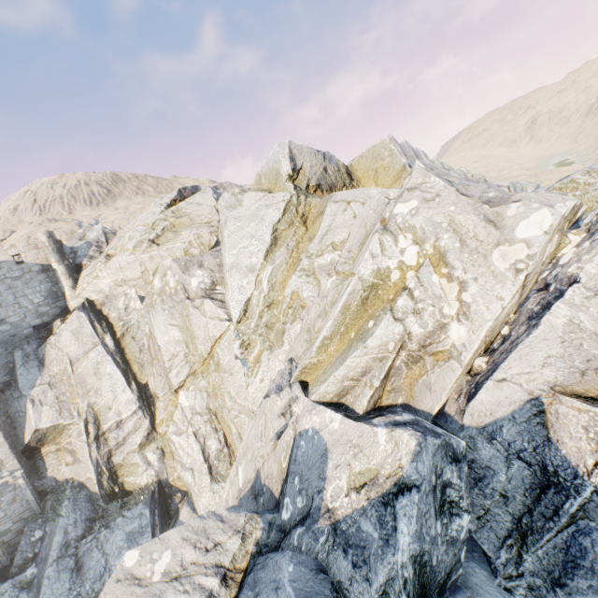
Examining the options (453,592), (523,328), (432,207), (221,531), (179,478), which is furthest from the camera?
(179,478)

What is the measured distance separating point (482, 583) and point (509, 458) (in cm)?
215

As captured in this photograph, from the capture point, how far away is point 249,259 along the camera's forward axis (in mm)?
15516

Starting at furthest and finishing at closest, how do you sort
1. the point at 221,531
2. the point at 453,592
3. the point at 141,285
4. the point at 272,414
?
1. the point at 141,285
2. the point at 272,414
3. the point at 221,531
4. the point at 453,592

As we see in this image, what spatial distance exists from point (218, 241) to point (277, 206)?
6169 millimetres

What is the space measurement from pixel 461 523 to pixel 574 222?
29.6ft

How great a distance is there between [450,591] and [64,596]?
20.5 meters

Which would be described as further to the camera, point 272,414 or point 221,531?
point 272,414

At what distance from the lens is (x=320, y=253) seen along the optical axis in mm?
14109

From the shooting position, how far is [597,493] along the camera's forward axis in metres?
4.41

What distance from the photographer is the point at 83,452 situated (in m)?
18.8

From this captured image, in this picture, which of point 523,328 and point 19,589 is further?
point 19,589

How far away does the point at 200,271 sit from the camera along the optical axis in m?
17.7

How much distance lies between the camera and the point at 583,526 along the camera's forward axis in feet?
14.5

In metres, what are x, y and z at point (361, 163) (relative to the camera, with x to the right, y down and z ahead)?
(3.97, -8.70, 19.12)

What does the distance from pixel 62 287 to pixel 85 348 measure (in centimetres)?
568

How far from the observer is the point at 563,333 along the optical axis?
5.48 m

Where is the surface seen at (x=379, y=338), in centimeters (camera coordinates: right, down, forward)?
(204, 100, 753)

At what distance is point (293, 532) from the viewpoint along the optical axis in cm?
641

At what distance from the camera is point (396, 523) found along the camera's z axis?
4766 mm

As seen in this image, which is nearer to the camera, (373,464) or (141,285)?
(373,464)

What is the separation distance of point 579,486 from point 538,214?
509cm

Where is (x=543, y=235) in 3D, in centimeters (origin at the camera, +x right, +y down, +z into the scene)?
(505, -130, 618)
